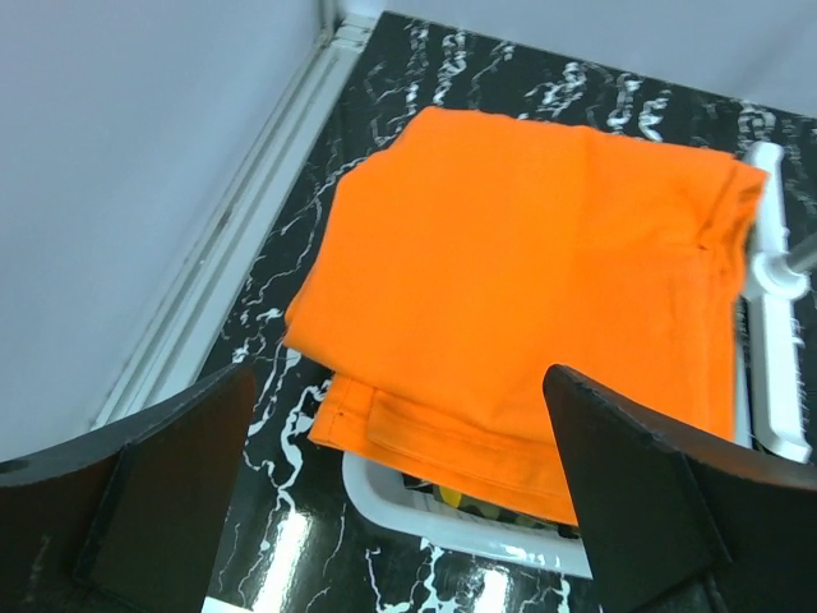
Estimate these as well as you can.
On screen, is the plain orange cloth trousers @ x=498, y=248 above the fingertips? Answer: Yes.
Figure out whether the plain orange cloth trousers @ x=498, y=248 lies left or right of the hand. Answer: That's right.
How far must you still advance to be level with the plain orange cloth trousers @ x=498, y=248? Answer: 18.2 cm in the pointing direction.
